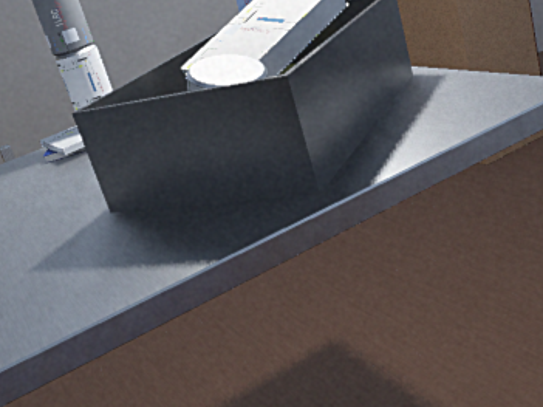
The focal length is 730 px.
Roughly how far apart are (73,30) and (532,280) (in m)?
1.412

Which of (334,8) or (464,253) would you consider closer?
(334,8)

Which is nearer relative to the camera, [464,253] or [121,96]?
[121,96]

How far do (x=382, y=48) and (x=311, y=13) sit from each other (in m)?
0.107

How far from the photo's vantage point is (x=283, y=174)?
710mm

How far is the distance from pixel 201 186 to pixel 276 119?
0.121m

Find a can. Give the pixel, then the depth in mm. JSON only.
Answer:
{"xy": [59, 11], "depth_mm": 1082}

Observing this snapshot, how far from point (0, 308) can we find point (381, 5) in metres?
0.570

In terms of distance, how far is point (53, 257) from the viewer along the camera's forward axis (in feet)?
2.451

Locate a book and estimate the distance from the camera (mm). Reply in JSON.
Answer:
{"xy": [277, 23], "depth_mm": 867}

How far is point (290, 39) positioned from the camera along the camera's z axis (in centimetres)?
84.8

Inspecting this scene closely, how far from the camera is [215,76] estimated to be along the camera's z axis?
29.47 inches

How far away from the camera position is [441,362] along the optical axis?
177.0 cm

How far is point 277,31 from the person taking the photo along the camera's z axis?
853 millimetres

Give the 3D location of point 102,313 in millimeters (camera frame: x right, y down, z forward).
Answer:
(-137, 89, 600)

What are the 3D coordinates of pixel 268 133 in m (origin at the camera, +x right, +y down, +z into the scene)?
(-0.003, -0.067, 0.697)

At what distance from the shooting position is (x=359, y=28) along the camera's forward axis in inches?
32.95

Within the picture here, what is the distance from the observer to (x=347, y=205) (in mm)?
678
